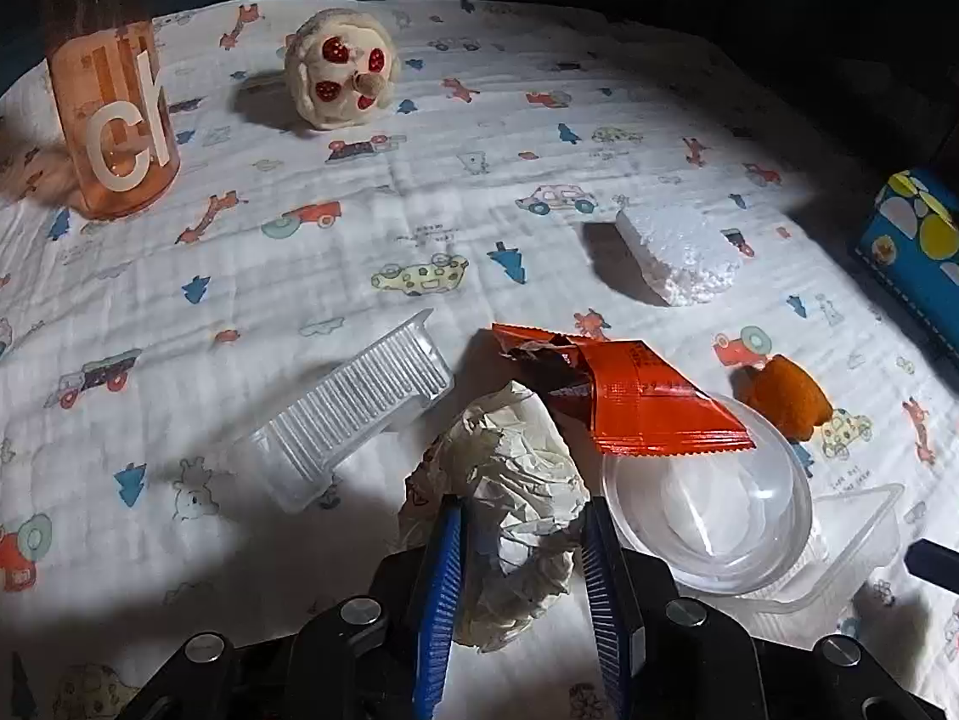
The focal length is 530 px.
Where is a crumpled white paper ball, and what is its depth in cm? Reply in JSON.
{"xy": [511, 494], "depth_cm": 11.3}
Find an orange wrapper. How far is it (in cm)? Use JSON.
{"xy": [630, 395], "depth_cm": 16.3}
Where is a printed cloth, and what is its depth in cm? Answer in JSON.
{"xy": [316, 239], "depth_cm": 25.9}
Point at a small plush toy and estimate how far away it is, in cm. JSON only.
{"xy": [342, 67], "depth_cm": 28.0}
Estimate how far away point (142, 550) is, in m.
0.153
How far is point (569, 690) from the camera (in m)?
0.160
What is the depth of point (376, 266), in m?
0.256
